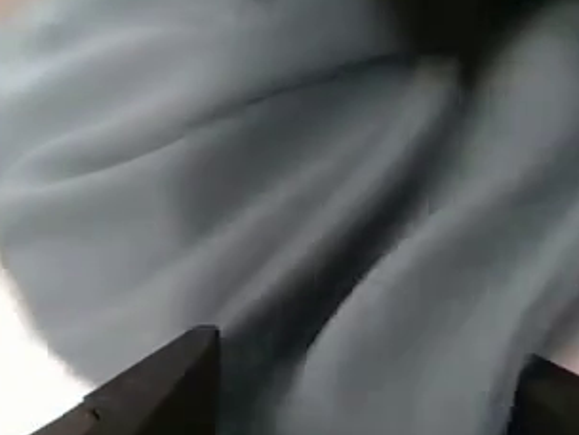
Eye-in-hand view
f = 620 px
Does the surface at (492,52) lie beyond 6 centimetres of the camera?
yes
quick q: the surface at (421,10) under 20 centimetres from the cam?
yes
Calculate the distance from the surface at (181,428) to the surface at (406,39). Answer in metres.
0.101
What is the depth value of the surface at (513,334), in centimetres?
10.0
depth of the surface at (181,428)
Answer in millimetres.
78
